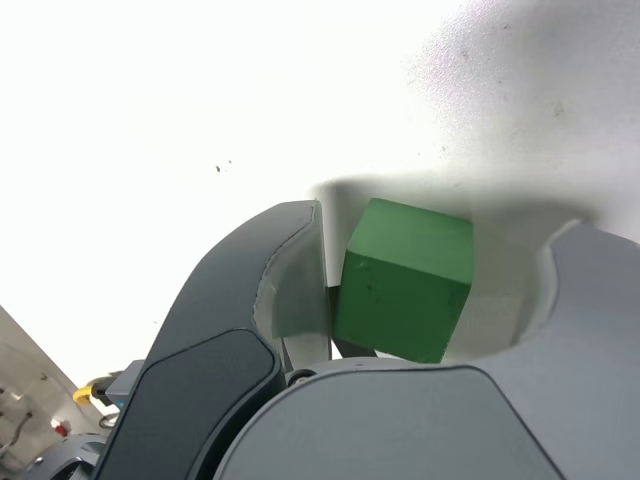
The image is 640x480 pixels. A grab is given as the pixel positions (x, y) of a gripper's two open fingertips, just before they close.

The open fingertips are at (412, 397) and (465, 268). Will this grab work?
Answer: No

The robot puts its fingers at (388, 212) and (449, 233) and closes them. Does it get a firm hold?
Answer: No

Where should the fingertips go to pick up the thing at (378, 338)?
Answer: [[331, 241], [487, 283]]

